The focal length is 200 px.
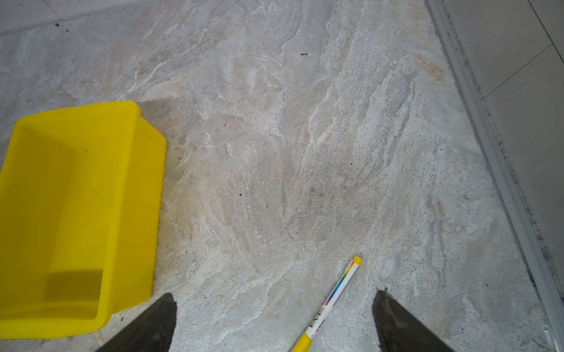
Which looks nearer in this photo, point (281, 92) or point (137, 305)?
point (137, 305)

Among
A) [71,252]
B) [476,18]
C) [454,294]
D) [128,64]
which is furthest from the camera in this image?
[128,64]

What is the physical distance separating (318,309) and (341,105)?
10.12 inches

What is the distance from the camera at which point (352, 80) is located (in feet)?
0.982

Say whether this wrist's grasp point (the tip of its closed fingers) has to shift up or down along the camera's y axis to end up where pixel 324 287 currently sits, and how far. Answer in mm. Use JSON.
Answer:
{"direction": "down", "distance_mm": 64}

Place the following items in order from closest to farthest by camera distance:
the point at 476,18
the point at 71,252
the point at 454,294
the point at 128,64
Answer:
the point at 454,294 < the point at 71,252 < the point at 476,18 < the point at 128,64

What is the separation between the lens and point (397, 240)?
0.235 metres

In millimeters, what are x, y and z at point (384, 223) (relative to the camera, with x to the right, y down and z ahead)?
(136, 46, 242)

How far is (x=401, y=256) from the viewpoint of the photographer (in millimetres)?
230

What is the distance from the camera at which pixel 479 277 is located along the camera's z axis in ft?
0.706

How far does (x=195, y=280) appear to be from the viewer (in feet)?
0.836

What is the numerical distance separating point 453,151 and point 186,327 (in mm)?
395

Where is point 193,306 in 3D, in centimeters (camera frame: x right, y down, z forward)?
(-10.1, 14.3, 24.7)

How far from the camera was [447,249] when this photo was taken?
0.226m

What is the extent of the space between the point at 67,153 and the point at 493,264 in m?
0.589

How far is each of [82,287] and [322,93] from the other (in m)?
0.426

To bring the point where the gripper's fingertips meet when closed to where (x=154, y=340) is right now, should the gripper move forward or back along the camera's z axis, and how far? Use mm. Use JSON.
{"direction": "back", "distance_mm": 19}

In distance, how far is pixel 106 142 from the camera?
0.955ft

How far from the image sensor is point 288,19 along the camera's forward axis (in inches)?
13.71

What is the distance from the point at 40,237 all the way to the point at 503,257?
0.582m

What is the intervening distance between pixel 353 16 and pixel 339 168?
0.834 ft

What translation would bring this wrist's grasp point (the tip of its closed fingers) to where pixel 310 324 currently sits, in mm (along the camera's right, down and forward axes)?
(42, 98, 129)

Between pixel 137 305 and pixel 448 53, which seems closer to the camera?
pixel 137 305

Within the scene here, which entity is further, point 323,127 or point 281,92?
point 281,92

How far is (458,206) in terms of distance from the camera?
23.6cm

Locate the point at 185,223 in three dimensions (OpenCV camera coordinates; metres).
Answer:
(-0.124, 0.052, 0.277)

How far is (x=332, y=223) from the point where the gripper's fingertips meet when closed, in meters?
0.173
